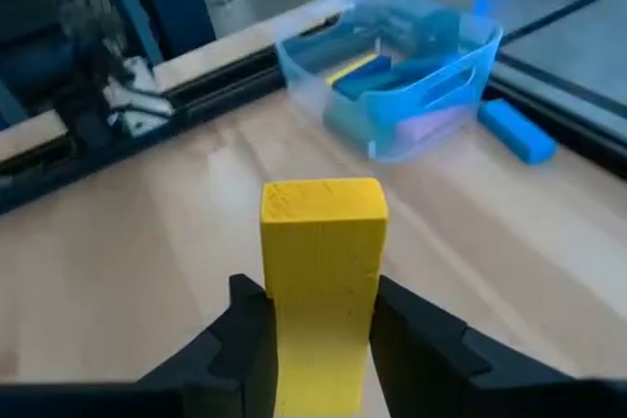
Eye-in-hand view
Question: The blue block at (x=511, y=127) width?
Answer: To grasp the blue block at (x=511, y=127), the gripper must open about 1.2 inches.

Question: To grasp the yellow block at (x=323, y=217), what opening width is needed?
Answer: The real-world width of the yellow block at (x=323, y=217) is close to 0.9 inches.

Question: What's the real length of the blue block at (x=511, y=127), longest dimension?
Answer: The longest side of the blue block at (x=511, y=127) is approximately 3.1 inches.

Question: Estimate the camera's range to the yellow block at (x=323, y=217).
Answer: The yellow block at (x=323, y=217) appears at a camera distance of 3.1 inches.

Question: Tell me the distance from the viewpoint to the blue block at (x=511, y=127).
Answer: Along the camera's viewing axis, the blue block at (x=511, y=127) is 14.3 inches out.

